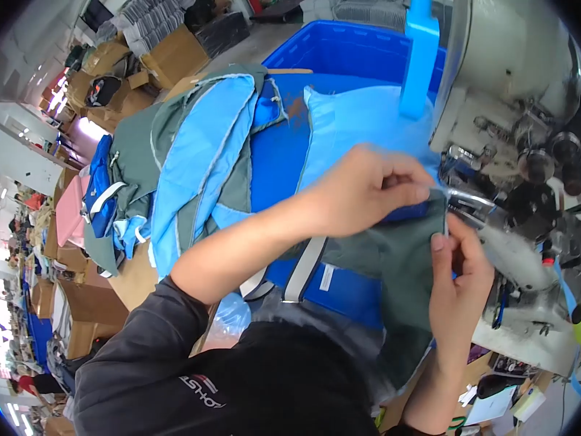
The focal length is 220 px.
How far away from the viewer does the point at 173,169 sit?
17.63 inches

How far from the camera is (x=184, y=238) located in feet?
1.481

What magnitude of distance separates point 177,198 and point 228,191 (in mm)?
117

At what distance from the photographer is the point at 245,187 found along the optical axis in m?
0.489

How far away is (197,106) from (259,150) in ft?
0.644

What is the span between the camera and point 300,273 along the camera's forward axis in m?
0.379

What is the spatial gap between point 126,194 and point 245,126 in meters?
0.332

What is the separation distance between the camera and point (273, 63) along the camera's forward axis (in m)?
0.894

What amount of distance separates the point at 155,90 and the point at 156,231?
241.1 centimetres

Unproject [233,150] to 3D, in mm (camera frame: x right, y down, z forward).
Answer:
(-129, -152, 477)

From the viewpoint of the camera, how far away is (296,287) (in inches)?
15.00

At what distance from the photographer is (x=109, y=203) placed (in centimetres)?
43.0

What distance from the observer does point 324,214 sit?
0.177 meters

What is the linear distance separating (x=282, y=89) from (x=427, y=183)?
21.14 inches

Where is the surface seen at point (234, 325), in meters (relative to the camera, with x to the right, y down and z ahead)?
(-0.261, 0.501, 0.934)

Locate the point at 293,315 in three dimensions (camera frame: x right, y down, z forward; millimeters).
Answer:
(7, 203, 438)

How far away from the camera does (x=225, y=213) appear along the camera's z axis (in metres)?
0.473
